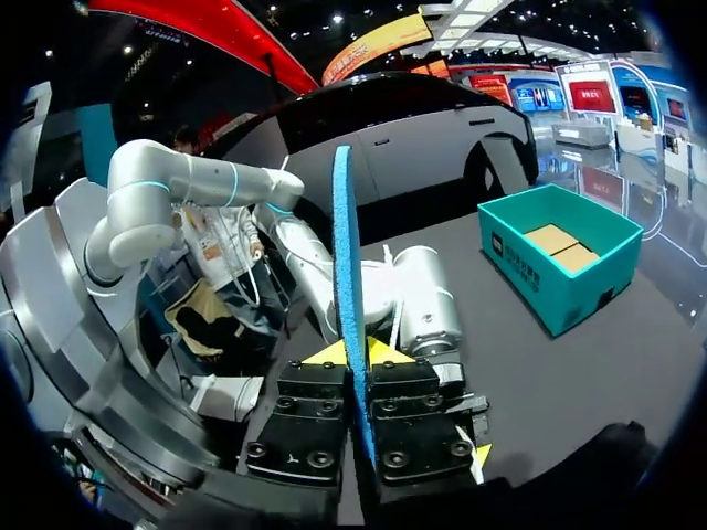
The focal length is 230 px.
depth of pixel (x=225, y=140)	227.9 centimeters
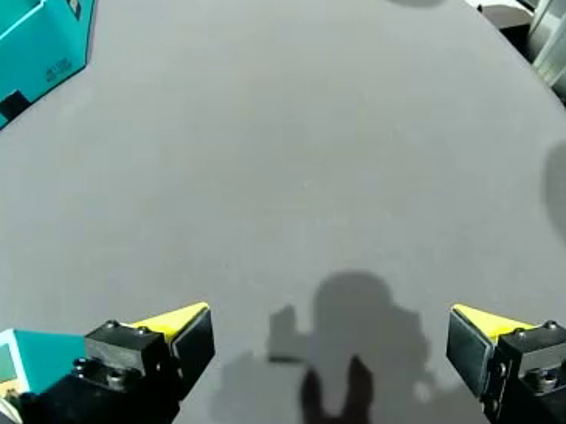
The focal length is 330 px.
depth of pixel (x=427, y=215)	29.3 centimeters
